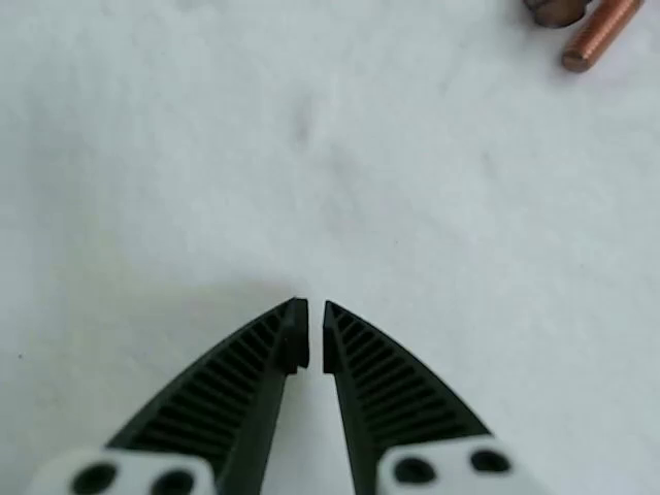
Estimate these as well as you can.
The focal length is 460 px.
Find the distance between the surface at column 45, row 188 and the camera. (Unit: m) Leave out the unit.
0.158
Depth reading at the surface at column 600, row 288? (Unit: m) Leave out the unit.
0.135
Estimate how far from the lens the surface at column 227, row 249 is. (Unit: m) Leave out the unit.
0.149
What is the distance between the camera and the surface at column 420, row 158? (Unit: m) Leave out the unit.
0.146
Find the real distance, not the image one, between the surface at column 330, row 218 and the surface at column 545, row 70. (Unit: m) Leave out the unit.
0.081
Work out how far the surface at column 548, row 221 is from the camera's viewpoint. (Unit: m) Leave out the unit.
0.139
